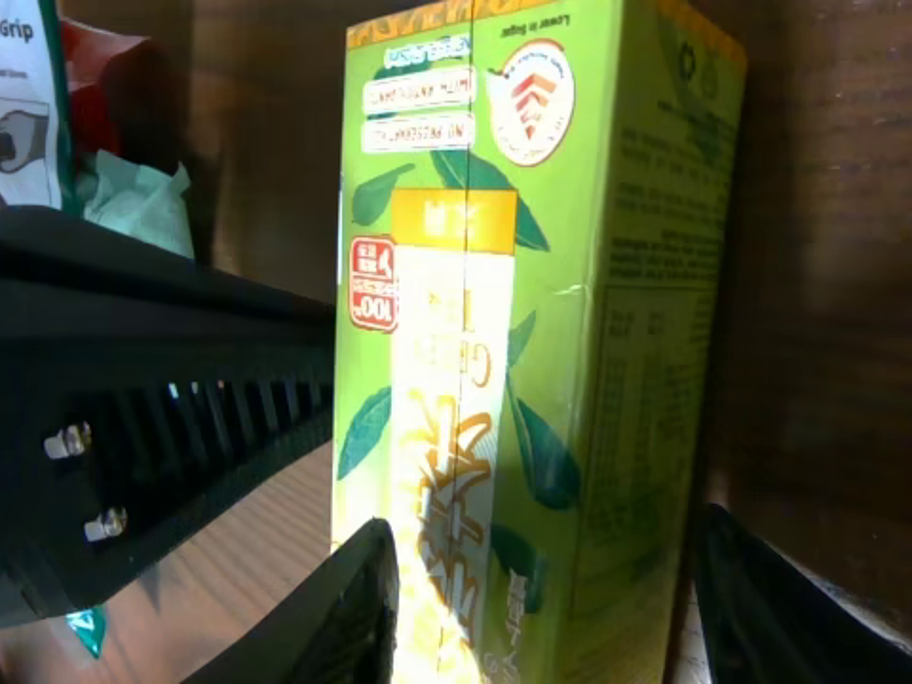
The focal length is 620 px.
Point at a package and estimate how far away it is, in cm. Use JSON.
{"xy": [542, 113], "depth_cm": 7.5}
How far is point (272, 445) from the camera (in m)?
0.130
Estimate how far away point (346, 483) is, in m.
0.107
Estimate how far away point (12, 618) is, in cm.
11.2
